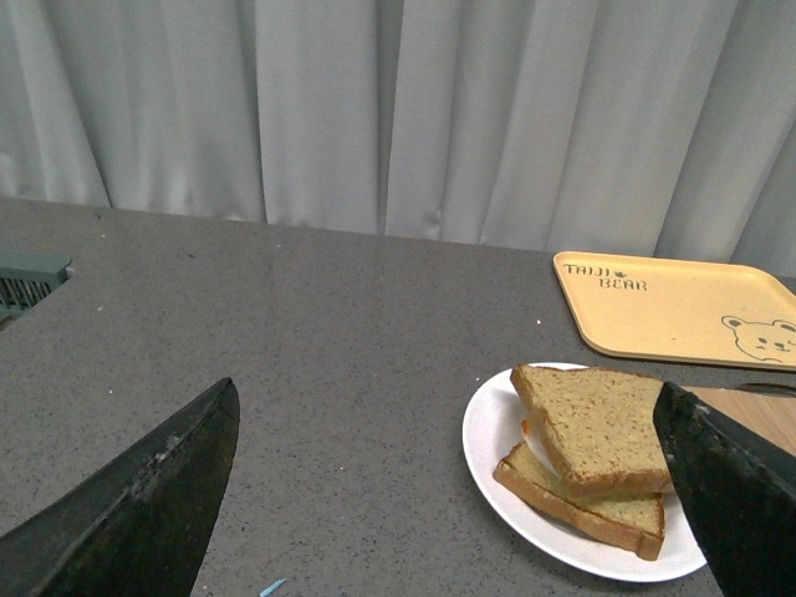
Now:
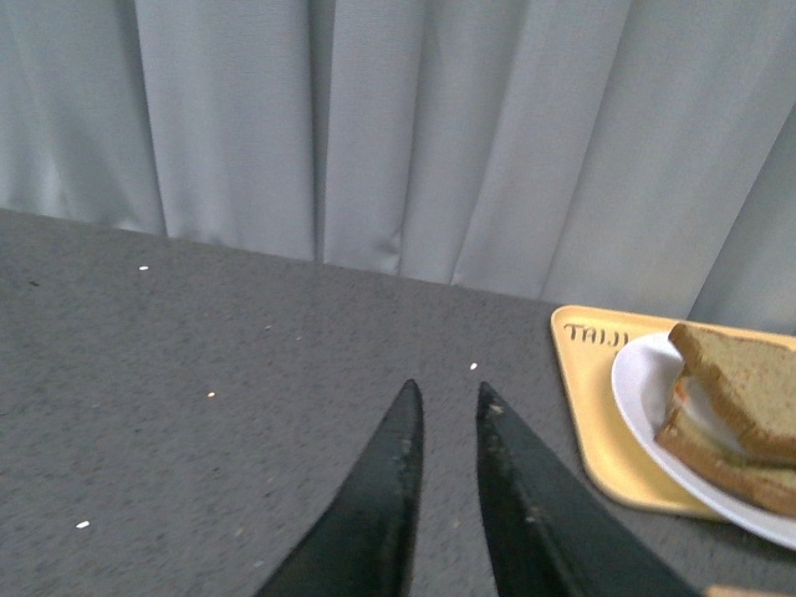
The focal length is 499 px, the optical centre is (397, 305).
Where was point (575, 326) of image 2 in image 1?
[570, 265]
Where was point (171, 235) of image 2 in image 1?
[269, 222]
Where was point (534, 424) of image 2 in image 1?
[547, 321]
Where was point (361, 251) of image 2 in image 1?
[413, 224]
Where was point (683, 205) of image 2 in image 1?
[639, 173]
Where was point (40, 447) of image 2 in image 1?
[242, 341]
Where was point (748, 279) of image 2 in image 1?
[691, 224]
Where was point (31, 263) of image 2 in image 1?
[180, 244]
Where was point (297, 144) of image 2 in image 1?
[368, 149]
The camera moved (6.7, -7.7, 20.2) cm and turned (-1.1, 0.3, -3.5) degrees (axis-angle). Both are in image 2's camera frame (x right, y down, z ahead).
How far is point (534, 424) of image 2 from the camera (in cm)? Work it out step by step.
Match in image 1: (547, 321)
Lens distortion: small
Without the rotation = (547, 321) rotated by (1.1, -0.3, 3.5) degrees = (543, 320)
Disparity in y = 320 − 424 = -104 px
Pixels from centre = 320 − 305 = 15 px
Depth = (focal length × move down − pixels from centre × move ahead) ÷ disparity = (499 × (-7.7) − 15 × 20.2) ÷ (-104) = (-3842.3 − 303) ÷ (-104) = -4145.3 ÷ (-104) = 39.9 cm
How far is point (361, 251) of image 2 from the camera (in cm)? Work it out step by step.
Match in image 1: (413, 224)
Lens distortion: small
Without the rotation = (413, 224) rotated by (1.1, -0.3, 3.5) degrees = (416, 215)
Disparity in x = 416 − 361 = 55 px
Pixels from centre = 416 − 397 = 19 px
Depth = (focal length × move right − pixels from centre × move ahead) ÷ disparity = (499 × 6.7 − 19 × 20.2) ÷ 55 = (3343.3 − 383.8) ÷ 55 = 2959.5 ÷ 55 = 53.8 cm
